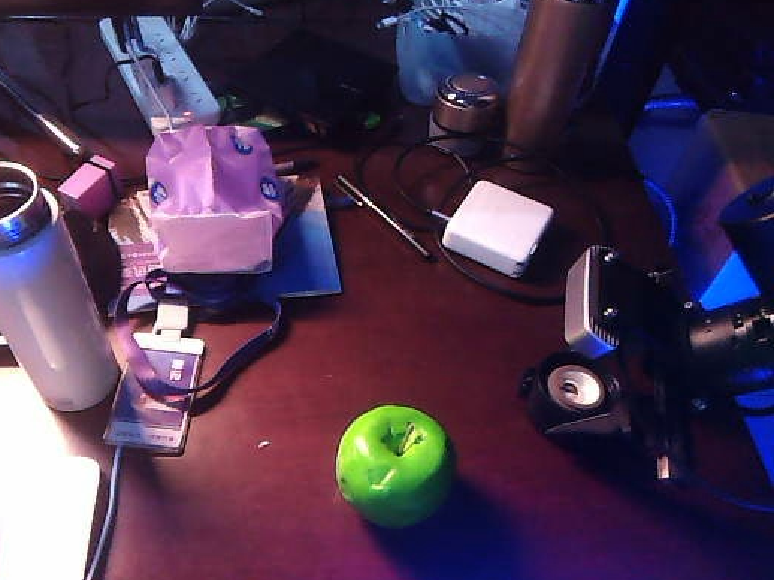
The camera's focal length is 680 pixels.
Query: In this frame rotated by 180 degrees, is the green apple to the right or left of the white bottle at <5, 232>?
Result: left
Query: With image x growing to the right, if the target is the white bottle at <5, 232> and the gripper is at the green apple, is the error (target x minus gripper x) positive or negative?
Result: negative
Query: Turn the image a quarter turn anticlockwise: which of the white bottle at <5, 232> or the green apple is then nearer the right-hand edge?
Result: the green apple
